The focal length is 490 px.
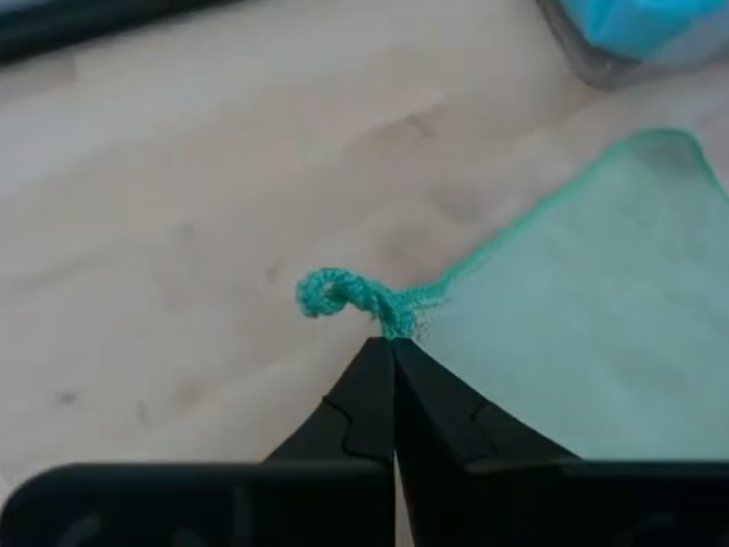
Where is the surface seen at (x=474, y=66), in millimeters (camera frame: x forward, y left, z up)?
(342, -75, 143)

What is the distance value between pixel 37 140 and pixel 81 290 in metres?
0.084

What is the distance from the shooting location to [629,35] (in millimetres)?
345

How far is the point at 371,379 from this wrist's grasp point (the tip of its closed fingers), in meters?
0.027

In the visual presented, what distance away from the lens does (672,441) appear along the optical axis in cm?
30.3

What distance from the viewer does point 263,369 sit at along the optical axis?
246 mm

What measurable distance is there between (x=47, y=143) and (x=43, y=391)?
12.5 cm

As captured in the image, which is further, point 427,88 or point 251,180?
point 427,88

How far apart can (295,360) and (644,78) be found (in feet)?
1.138

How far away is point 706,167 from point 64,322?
0.441 meters

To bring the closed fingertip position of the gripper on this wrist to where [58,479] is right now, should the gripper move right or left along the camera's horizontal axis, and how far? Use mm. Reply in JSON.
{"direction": "left", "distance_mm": 28}

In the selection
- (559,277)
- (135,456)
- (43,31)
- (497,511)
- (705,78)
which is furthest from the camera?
(705,78)

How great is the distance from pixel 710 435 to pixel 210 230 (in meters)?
0.327

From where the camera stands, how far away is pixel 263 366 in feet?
0.810

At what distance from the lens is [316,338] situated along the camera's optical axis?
25.9 centimetres

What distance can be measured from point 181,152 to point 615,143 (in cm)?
29.8

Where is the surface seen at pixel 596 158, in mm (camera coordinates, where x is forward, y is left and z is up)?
(351, -162, 80)

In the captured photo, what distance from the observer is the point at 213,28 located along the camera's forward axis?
0.292m

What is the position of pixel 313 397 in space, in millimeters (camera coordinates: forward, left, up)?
(250, 26, -63)

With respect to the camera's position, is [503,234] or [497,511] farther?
[503,234]

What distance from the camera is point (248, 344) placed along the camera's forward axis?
248 millimetres

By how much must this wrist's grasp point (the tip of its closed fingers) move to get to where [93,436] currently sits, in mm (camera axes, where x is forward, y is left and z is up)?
(107, 129, -54)

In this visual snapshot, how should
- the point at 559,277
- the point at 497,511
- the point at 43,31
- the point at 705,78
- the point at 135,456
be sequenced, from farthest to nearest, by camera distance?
the point at 705,78, the point at 559,277, the point at 43,31, the point at 135,456, the point at 497,511

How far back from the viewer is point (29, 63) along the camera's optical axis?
254 millimetres

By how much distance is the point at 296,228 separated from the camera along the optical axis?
273 mm

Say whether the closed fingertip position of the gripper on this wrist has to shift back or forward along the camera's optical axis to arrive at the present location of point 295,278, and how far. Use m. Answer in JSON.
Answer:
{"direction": "forward", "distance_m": 0.155}

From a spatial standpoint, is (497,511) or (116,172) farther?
(116,172)
